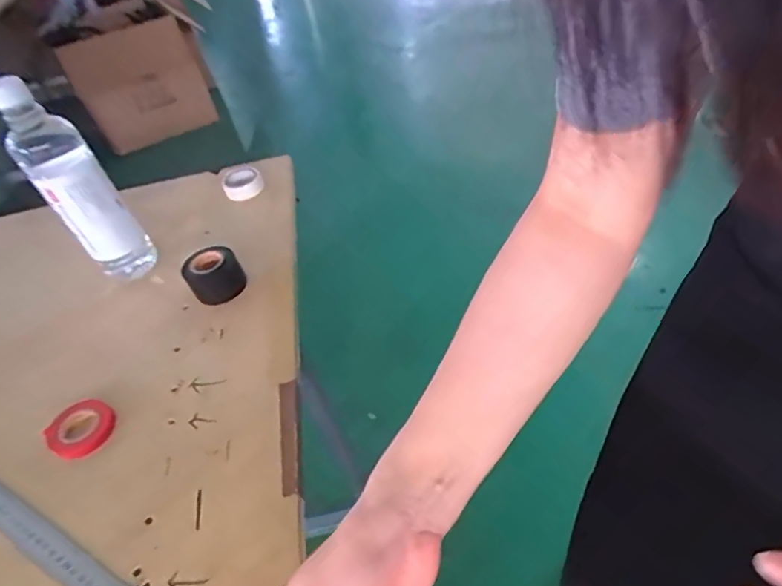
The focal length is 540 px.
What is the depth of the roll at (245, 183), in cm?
76.3
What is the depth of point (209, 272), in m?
0.594
